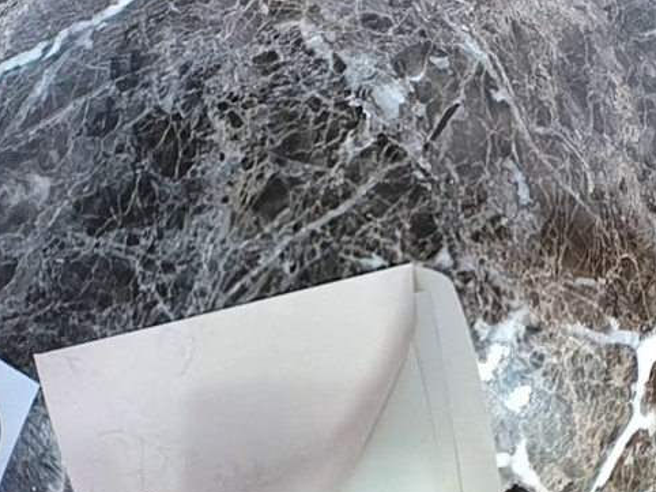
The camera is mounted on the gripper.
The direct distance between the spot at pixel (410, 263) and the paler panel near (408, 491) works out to 7 cm.
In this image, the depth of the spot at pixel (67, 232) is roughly 12 cm.
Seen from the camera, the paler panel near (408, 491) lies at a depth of 12 cm.
